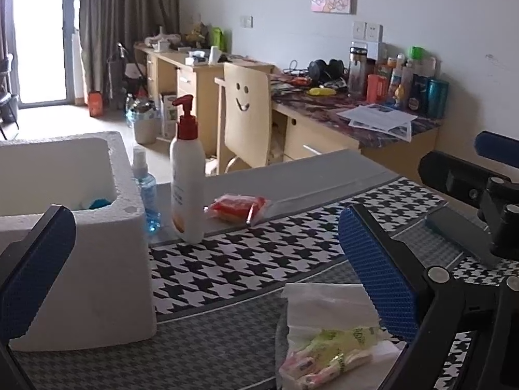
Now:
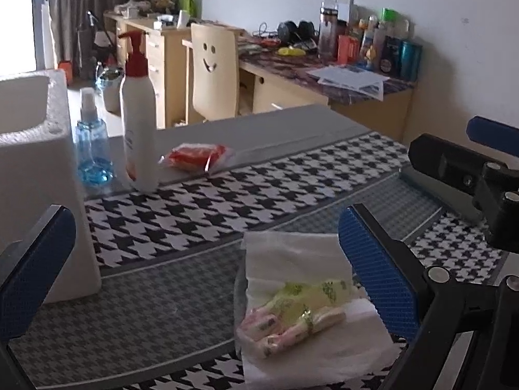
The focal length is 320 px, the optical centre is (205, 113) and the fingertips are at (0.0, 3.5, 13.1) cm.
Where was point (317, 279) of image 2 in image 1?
[349, 325]
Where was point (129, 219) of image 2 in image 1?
[177, 269]
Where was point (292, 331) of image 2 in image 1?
[326, 371]
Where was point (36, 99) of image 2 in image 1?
[96, 164]
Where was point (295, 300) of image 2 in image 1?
[330, 344]
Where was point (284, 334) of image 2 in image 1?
[320, 373]
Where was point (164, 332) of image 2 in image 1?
[213, 372]
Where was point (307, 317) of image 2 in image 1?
[340, 359]
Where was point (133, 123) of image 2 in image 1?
[183, 182]
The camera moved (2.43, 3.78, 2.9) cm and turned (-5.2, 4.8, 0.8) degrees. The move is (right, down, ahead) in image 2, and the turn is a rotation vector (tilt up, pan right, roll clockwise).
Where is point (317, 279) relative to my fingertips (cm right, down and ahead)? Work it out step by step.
In image 1: (349, 325)
Lens distortion: too large to triangulate
Estimated depth ≈ 24.7 cm
Right of the camera ≈ 10.1 cm
Down from the camera ≈ 14.8 cm
From the fingertips = (right, down, depth) - fingertips = (10.1, 14.8, 24.7) - (0.0, 3.5, 13.1) = (10.1, 11.3, 11.6) cm
Between the fingers? no
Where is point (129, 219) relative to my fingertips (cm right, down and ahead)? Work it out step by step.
In image 1: (177, 269)
Lens distortion: too large to triangulate
Estimated depth ≈ 34.2 cm
Right of the camera ≈ -8.7 cm
Down from the camera ≈ 12.0 cm
From the fingertips = (right, down, depth) - fingertips = (-8.7, 12.0, 34.2) - (0.0, 3.5, 13.1) = (-8.7, 8.5, 21.1) cm
Between the fingers? no
